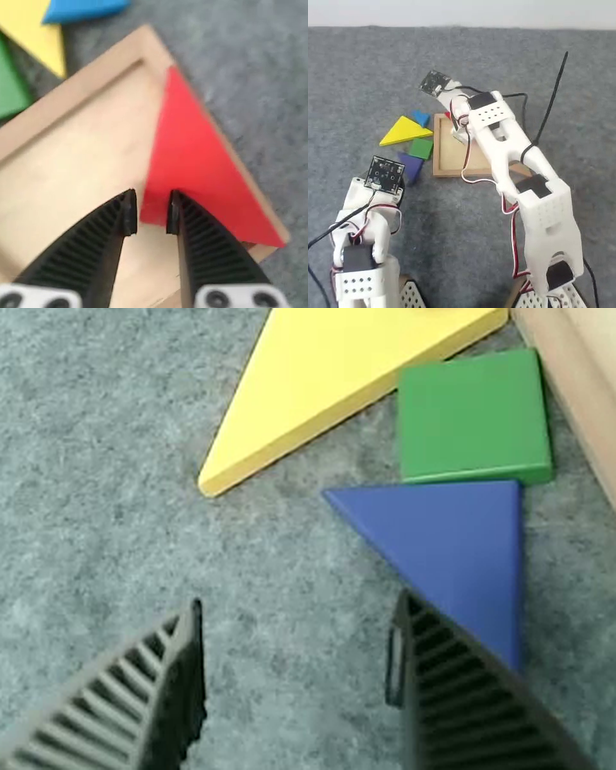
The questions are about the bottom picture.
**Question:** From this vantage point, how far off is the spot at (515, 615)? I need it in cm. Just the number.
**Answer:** 16

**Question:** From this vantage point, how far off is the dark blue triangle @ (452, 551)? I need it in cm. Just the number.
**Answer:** 16

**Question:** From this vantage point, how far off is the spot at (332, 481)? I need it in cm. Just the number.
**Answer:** 19

